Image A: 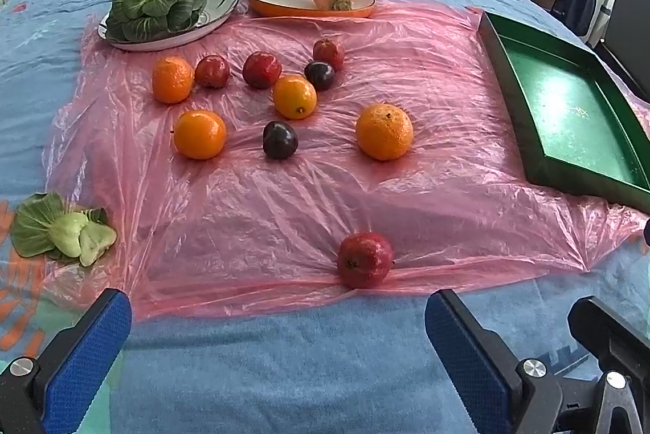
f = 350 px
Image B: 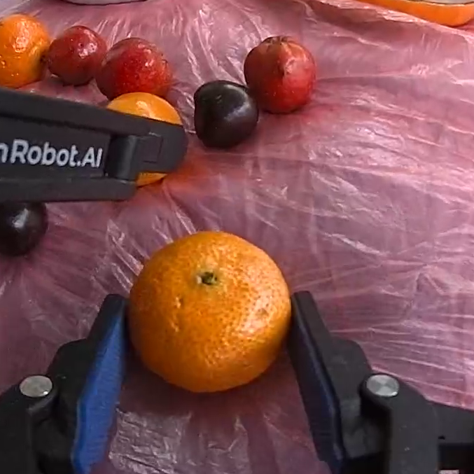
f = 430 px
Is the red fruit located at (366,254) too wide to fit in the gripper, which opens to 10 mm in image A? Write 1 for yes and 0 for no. 1
